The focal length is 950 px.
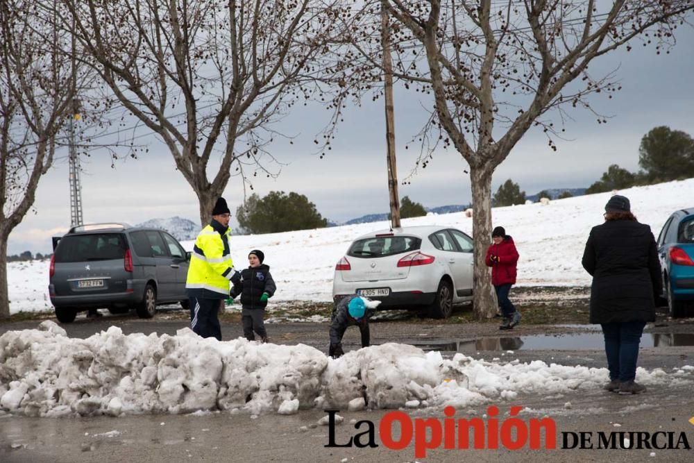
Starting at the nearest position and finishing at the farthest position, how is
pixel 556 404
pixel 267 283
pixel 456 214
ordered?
pixel 556 404 < pixel 267 283 < pixel 456 214

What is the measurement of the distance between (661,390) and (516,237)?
32.0 meters

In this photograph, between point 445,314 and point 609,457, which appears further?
point 445,314

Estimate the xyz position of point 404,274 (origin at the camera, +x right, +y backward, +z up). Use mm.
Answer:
(955, -15828, -717)

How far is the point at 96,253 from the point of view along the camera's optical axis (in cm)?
1912

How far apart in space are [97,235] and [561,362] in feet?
39.0

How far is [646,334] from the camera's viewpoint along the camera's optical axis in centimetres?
1282

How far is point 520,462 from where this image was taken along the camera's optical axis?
5949 mm

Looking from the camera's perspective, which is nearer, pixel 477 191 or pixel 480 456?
pixel 480 456

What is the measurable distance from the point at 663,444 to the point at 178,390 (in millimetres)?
4275

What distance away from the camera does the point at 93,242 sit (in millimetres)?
19234

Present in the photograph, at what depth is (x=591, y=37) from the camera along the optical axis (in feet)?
52.2

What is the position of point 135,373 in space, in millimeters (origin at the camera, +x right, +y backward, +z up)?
(-1981, -8898, -1333)

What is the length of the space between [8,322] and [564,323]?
41.0ft

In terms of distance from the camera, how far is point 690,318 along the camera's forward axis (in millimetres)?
14469

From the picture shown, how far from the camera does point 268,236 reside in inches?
2090

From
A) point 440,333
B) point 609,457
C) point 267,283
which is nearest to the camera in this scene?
point 609,457

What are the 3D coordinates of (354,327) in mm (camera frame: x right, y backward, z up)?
(135, -16031, -1629)

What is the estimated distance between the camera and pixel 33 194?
23.8m

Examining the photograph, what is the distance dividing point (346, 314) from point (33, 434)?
375cm

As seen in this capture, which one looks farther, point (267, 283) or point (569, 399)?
point (267, 283)

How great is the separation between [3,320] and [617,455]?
18.5 m

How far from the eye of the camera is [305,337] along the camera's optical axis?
14461mm
